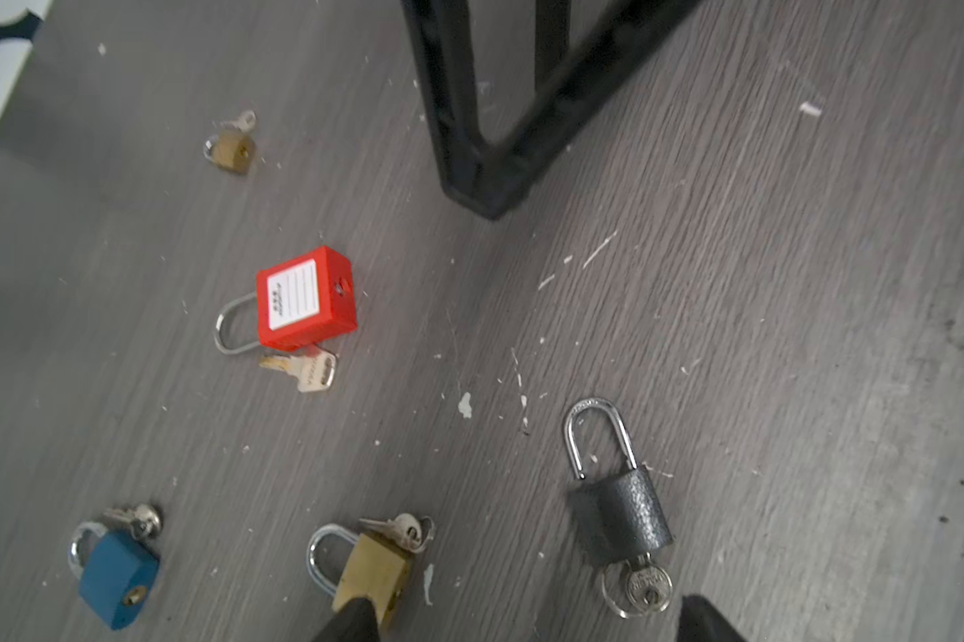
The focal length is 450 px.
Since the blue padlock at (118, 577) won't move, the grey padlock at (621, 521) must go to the left in the image to meet it.
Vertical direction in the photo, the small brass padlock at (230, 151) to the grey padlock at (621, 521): down.
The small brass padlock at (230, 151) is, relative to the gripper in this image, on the left.
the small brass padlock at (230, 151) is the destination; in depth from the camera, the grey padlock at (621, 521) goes farther
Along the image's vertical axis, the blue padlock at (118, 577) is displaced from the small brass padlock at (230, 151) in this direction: down.
